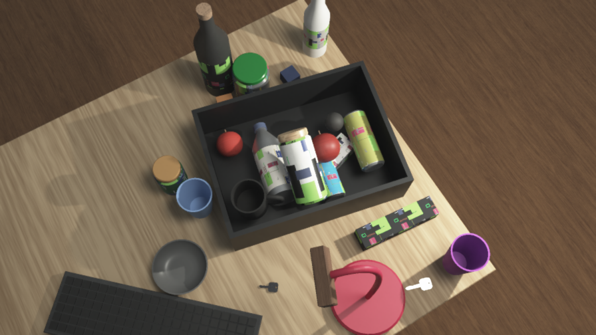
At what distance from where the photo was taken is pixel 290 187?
3.960ft

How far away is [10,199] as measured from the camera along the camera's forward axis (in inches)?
51.07

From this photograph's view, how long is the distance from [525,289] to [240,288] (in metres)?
1.320

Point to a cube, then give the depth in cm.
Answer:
(289,74), 137.7 cm

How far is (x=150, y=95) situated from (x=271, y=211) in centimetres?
41.5

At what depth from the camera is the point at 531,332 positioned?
2065 millimetres

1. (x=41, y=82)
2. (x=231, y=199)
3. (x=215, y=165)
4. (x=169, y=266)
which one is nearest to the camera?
(x=231, y=199)

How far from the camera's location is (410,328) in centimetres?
206.4

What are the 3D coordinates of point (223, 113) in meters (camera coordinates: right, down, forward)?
(-0.168, -0.121, 1.287)

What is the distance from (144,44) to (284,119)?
131.1cm

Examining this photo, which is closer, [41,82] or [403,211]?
[403,211]

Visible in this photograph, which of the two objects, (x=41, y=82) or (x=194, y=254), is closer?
(x=194, y=254)

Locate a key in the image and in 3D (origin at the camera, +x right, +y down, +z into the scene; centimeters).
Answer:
[422, 284], at (26.9, 25.4, 124.1)

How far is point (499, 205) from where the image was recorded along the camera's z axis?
222.8cm

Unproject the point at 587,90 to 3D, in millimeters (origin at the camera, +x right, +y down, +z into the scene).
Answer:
(1214, -325, 2409)

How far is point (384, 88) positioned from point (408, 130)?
8.39 inches

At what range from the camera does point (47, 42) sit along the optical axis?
244.9 cm

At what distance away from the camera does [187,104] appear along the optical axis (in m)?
1.385

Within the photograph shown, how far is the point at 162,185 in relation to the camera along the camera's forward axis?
4.070 ft

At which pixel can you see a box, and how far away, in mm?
[396,223], 1251 mm
